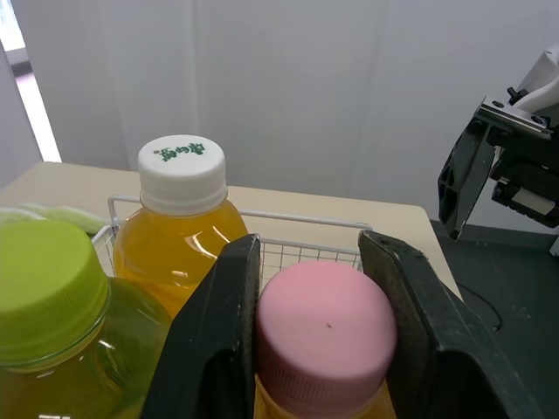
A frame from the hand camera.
### Let me know whether the point at (178, 254) is farther from the camera than 0.075 m.
Yep.

### Let me know whether the point at (24, 113) is farther from the camera than 1.3 m.
Nope.

### Let me know whether the point at (8, 331) is farther from the camera than 0.045 m.
Yep.

### Let me know whether the point at (58, 345) is farther from the camera than 0.17 m.
Nope.

### Let me know whether the point at (2, 324) is farther from the camera than 0.095 m.
Nope.

### Let me know whether the point at (150, 341) is farther from the camera than 0.23 m.
Nope.

### How far back from the lens is the point at (15, 126) in meters?
0.765 m.

### If you measured straight from the point at (178, 254) to the point at (150, 341) with a ruler, what would you get in meters?
0.033 m.

